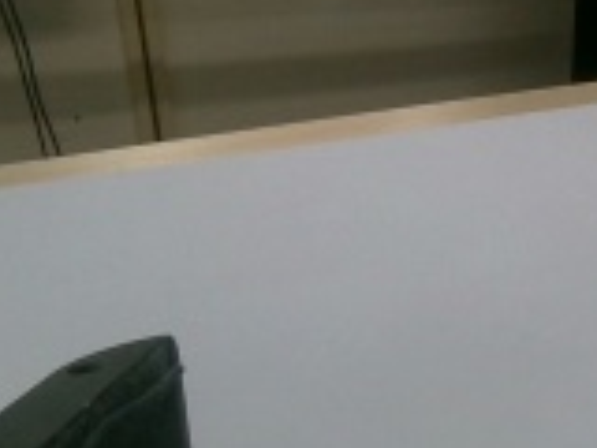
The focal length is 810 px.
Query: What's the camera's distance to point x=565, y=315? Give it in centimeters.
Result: It's 30.6 centimeters away.
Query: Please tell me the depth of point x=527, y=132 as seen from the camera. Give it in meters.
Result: I'd say 0.504 meters.
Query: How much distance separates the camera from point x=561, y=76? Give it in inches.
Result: It's 78.3 inches away.
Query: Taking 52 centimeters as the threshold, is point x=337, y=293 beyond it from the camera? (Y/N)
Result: N
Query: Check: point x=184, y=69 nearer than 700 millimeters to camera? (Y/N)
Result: N
